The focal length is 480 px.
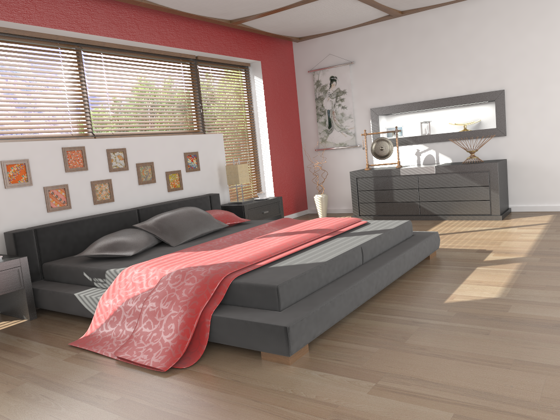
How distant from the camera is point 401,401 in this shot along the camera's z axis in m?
1.76

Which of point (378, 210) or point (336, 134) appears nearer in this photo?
point (378, 210)

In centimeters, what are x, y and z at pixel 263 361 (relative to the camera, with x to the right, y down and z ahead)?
(-8, 69, 221)

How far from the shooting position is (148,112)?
5.00 metres

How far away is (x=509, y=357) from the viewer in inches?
79.5

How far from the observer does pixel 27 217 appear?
3631 millimetres

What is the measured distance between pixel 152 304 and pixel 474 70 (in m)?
4.64

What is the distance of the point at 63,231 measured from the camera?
3.66 meters

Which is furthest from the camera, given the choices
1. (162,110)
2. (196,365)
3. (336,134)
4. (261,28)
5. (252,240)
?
(336,134)

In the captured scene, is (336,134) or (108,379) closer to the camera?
(108,379)

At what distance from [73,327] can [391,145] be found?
13.8ft

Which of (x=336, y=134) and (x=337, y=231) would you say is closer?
(x=337, y=231)

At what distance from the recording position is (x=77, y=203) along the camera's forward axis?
13.0 feet

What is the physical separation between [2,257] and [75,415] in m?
1.78

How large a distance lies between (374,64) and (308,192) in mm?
1977

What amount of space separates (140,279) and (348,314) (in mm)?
1202

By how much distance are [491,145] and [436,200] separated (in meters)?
0.92

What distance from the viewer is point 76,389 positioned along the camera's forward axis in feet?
6.97

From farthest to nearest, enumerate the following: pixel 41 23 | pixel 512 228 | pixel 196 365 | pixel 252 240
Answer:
pixel 512 228 → pixel 41 23 → pixel 252 240 → pixel 196 365

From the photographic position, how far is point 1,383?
2.26m

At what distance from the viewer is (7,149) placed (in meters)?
3.52

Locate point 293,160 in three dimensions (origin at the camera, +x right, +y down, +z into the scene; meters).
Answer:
(0.19, -0.69, 6.78)

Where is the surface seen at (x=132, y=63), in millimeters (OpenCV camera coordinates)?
(-1473, -1467, 4846)
